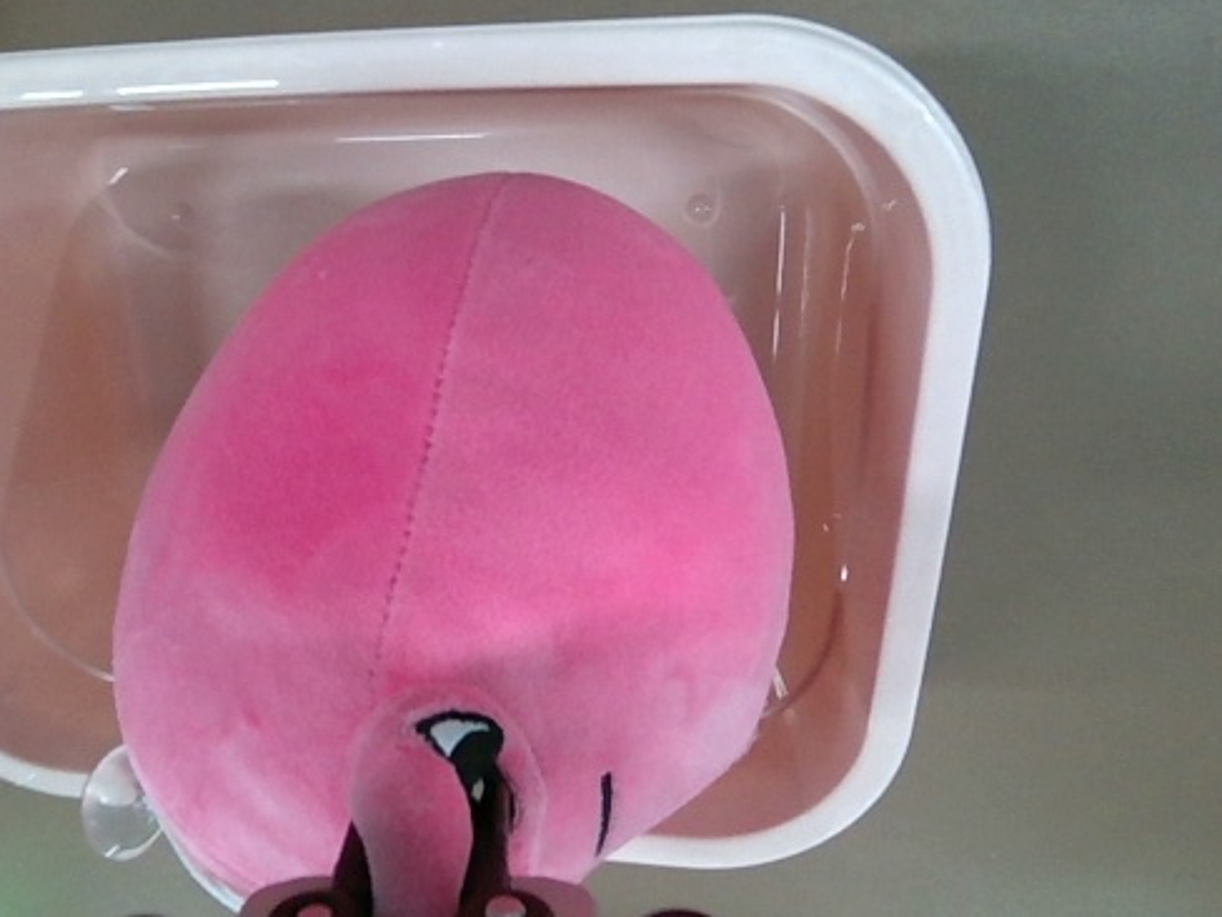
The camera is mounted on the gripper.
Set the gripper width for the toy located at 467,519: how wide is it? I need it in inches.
5.9 inches
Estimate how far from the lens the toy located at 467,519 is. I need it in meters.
0.162 meters
